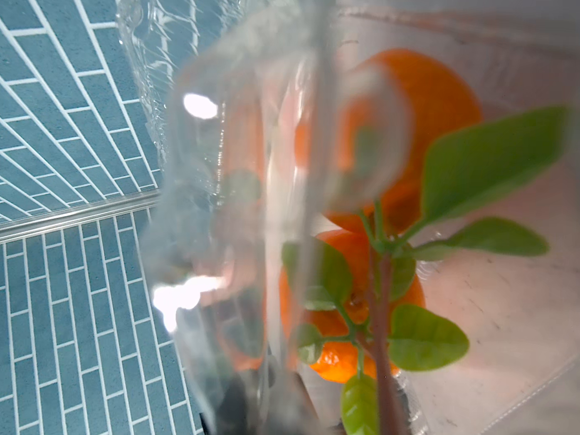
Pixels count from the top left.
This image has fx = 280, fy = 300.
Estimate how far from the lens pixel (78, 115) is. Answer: ~0.410m
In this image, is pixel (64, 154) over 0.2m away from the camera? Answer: yes
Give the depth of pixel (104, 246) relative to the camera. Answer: ~0.648m
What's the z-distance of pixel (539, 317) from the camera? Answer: ~0.112m
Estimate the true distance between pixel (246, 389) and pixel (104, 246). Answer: ~0.721m
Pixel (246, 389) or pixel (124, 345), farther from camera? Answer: pixel (124, 345)
